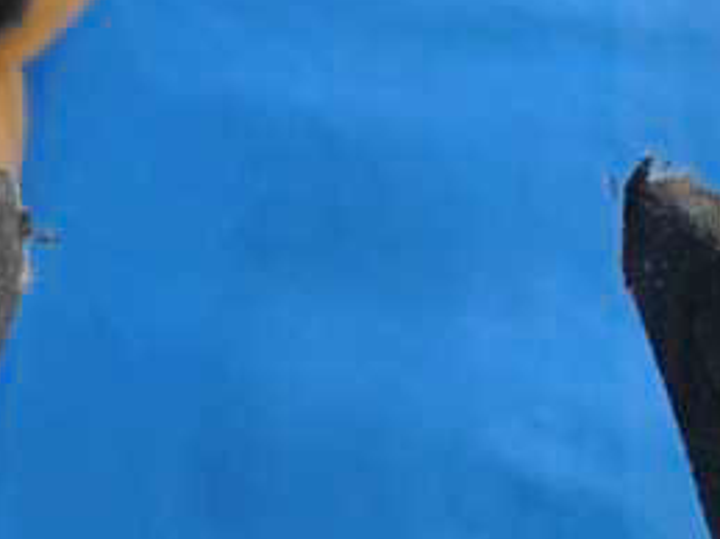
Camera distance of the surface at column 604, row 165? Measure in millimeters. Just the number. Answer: 381
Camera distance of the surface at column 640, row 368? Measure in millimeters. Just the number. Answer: 358
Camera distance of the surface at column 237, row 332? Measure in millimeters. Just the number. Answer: 352
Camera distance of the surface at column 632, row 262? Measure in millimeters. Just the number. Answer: 166
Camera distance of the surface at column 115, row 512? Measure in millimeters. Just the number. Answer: 331
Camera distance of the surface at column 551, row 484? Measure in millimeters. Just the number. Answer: 345
